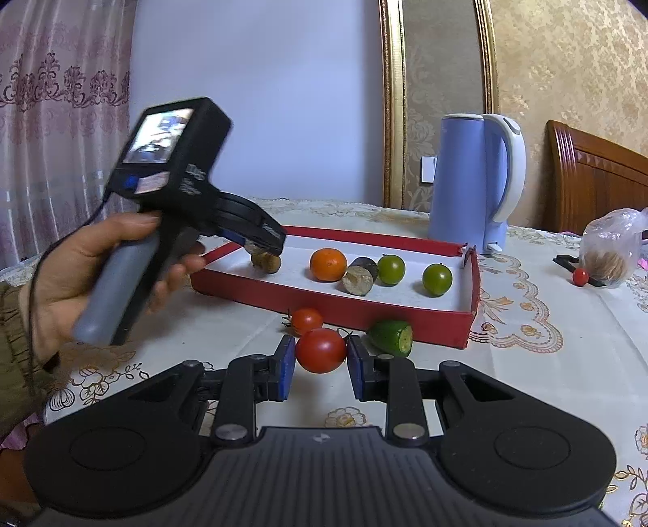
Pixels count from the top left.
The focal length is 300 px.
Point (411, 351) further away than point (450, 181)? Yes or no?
no
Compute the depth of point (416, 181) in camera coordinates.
approximately 974 mm
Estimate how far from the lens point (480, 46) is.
approximately 726 mm
